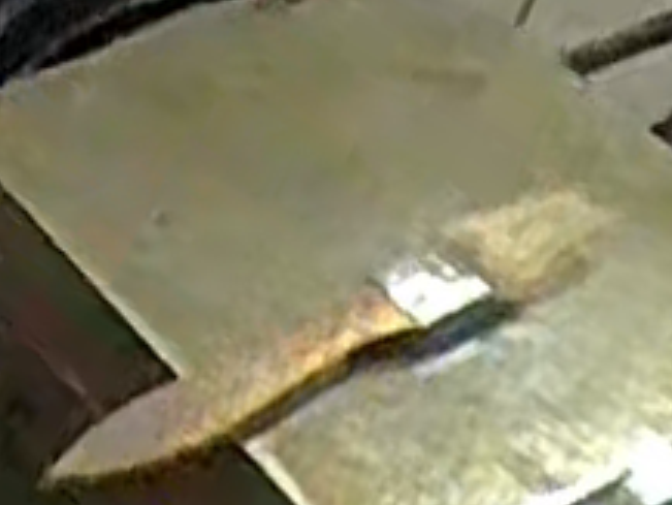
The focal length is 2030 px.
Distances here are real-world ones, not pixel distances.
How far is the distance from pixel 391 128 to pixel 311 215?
0.03m

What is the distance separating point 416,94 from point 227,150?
57 millimetres

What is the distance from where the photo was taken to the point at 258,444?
42.8 centimetres

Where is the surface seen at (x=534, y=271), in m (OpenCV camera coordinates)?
(0.044, 0.004, 0.467)

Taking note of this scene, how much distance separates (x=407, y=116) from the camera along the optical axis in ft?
1.68

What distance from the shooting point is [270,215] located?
49.1 centimetres

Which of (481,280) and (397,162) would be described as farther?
(397,162)

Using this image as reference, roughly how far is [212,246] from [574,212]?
8.4cm

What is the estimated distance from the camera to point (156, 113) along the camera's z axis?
48.0 centimetres

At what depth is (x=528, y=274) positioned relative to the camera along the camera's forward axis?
1.530 feet

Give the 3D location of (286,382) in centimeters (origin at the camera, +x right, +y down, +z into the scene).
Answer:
(-1.1, 2.8, 43.6)

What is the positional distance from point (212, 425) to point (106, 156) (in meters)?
0.08

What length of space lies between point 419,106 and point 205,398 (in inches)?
4.80

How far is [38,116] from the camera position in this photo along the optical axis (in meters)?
0.47

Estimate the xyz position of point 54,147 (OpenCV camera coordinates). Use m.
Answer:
(-0.065, -0.024, 0.466)

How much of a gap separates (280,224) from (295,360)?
0.06 meters

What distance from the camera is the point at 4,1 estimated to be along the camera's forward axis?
604 mm

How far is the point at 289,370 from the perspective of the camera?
43.8 centimetres

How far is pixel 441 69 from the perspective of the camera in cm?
51.7
